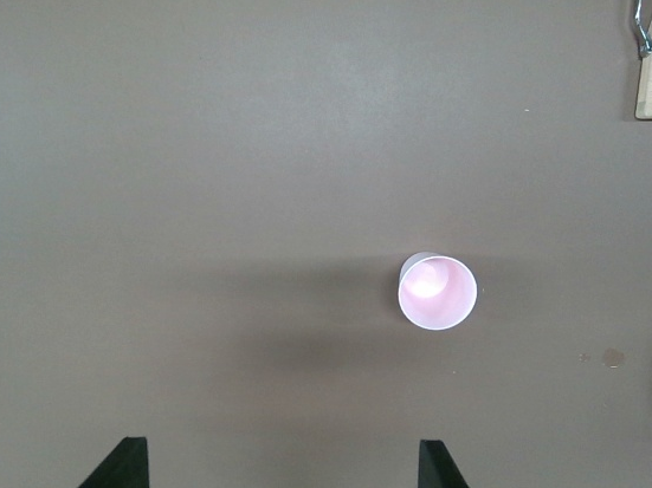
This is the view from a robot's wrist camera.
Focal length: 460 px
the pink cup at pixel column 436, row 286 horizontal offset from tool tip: 15.0 cm to the right.
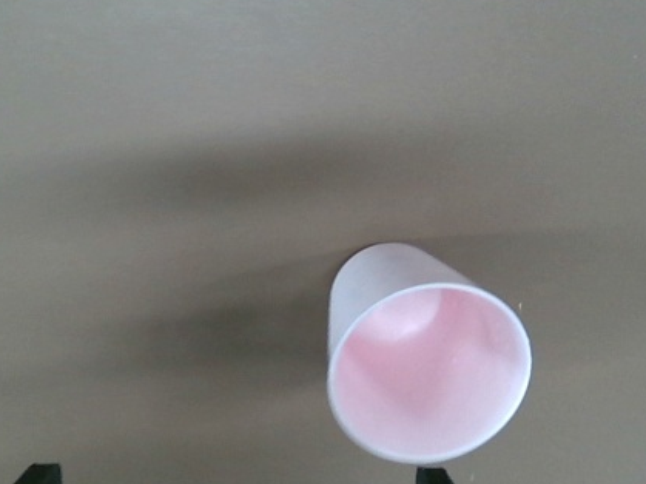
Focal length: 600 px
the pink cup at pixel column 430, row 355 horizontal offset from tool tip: 8.4 cm to the right.
